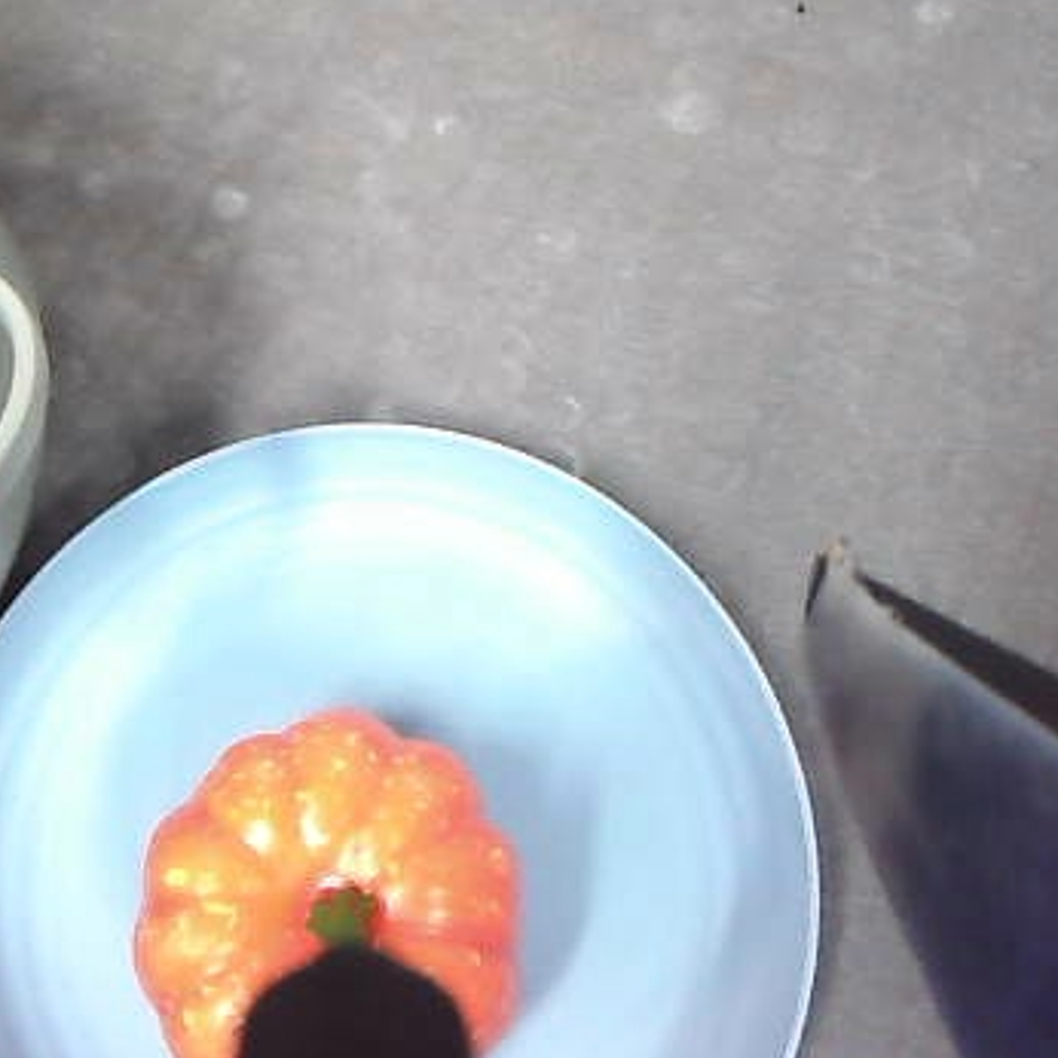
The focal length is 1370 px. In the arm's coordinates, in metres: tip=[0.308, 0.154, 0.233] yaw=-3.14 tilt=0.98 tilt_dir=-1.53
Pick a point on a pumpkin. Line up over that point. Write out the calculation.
Pumpkin: at (325, 833)
Going straight down, the gripper lands at: (366, 933)
Offset right in the image ≈ -0.008 m
Offset up in the image ≈ 0.019 m
Image right, in the arm's axes = (cos(yaw), sin(yaw)) = (cos(-3.14), sin(-3.14)) = (-1.000, -0.002)
Image up, in the arm's axes = (-sin(yaw), cos(yaw)) = (0.002, -1.000)
Move = offset right · image right + offset up · image up = -0.008 · (-1.000, -0.002) + 0.019 · (0.002, -1.000) = (0.008, -0.019) m
New position = tip + move = (0.308, 0.154) + (0.008, -0.019) = (0.316, 0.135) m
Length of the move = √(0.008² + (-0.019)²) = 0.021 m
Lined up to begin with (within 0.02 m)? 0.021 ≥ 0.02, so no
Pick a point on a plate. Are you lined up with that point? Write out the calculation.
Plate: at (337, 576)
Going straight down, the gripper lands at: (366, 933)
Offset right in the image ≈ -0.008 m
Offset up in the image ≈ 0.097 m
Image right, in the arm's axes = (cos(yaw), sin(yaw)) = (cos(-3.14), sin(-3.14)) = (-1.000, -0.002)
Image up, in the arm's axes = (-sin(yaw), cos(yaw)) = (0.002, -1.000)
Move = offset right · image right + offset up · image up = -0.008 · (-1.000, -0.002) + 0.097 · (0.002, -1.000) = (0.008, -0.097) m
New position = tip + move = (0.308, 0.154) + (0.008, -0.097) = (0.316, 0.057) m
Length of the move = √(0.008² + (-0.097)²) = 0.097 m
Lined up (within 0.02 m)? 0.097 ≥ 0.02, so no
